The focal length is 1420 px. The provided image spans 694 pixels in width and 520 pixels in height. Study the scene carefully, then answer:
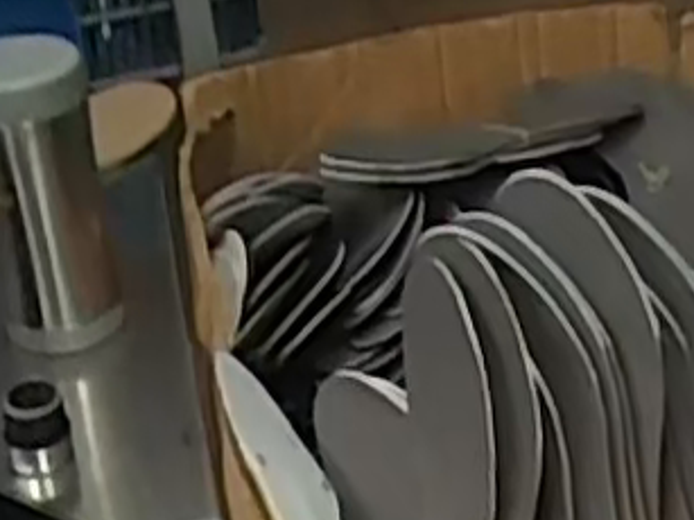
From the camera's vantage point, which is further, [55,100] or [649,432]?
[55,100]

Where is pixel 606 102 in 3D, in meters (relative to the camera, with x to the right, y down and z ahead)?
(0.176, -0.106, 0.952)

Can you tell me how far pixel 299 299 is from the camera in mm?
844

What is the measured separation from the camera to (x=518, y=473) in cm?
59.9

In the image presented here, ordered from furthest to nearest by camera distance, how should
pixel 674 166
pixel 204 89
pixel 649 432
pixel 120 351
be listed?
1. pixel 204 89
2. pixel 674 166
3. pixel 120 351
4. pixel 649 432

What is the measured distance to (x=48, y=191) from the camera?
788mm

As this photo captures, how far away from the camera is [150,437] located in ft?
2.526

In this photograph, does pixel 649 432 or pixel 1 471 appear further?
pixel 1 471

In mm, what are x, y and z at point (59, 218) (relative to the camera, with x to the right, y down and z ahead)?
(-160, -23, 799)

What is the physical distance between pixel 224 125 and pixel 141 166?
76 mm

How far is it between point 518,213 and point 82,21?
23.02 inches

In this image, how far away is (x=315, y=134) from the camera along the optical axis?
43.38 inches

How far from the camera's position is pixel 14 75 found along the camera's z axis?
757 mm

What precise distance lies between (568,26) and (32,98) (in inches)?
18.66

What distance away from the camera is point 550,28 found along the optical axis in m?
1.073

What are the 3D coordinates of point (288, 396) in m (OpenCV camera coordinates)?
(-0.035, 0.081, 0.847)

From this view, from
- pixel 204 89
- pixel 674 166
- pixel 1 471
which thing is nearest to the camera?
pixel 1 471

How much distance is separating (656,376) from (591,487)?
2.33 inches

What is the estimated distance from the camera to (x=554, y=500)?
1.929ft

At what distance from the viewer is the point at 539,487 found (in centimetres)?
58.3

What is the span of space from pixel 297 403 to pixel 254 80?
0.944 ft

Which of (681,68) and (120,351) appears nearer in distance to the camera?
(120,351)

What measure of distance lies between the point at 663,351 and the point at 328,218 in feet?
1.079
